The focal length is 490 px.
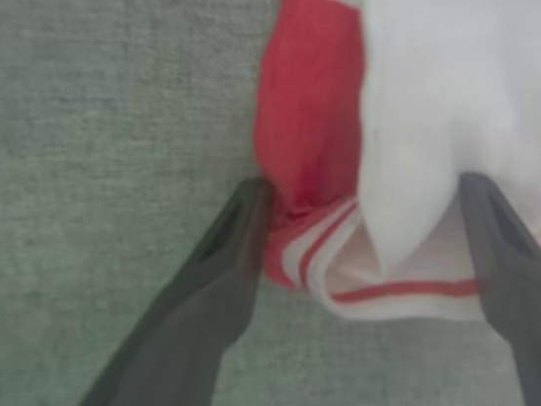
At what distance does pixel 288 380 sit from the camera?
11.8 centimetres

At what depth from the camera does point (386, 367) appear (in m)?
0.121

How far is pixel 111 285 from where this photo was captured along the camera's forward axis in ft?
0.341

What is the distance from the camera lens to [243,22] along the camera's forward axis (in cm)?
9.2

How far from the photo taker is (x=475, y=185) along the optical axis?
0.302ft

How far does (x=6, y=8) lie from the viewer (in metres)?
0.089

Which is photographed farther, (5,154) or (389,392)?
(389,392)

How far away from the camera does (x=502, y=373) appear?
12.6 cm

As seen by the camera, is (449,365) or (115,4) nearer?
(115,4)

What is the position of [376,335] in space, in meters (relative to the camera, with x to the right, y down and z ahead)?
(0.025, 0.032, 0.118)

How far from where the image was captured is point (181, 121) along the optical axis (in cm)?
9.6

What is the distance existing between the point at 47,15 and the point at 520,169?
9.8cm

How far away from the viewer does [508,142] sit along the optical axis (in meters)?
0.099

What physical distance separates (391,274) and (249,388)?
4.1 cm

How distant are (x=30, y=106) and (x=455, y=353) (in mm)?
109

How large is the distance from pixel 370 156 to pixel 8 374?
8.1 centimetres

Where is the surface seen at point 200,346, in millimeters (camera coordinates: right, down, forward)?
(-10, 21, 78)

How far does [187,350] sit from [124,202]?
3.5 centimetres

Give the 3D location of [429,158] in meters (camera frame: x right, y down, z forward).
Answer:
(0.033, -0.009, 0.097)
